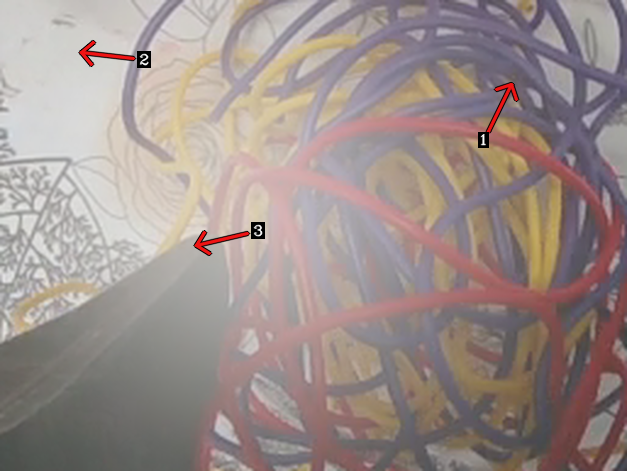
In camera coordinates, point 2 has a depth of 20 cm.
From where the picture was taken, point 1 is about 15 cm away.
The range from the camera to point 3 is 14 cm.
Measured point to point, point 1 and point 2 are 10 cm apart.
